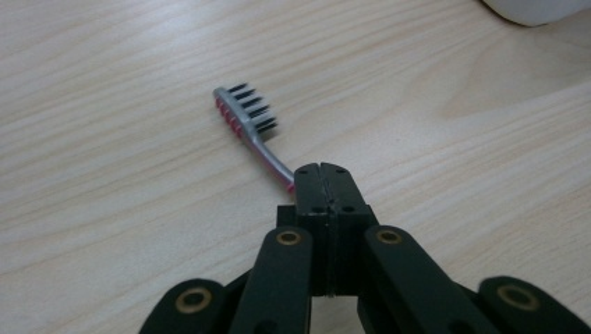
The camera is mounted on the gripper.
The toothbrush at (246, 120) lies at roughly 130 mm from the camera.
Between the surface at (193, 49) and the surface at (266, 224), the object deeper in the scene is the surface at (193, 49).
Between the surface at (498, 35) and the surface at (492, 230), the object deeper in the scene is the surface at (498, 35).
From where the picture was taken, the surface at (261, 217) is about 121 mm away.
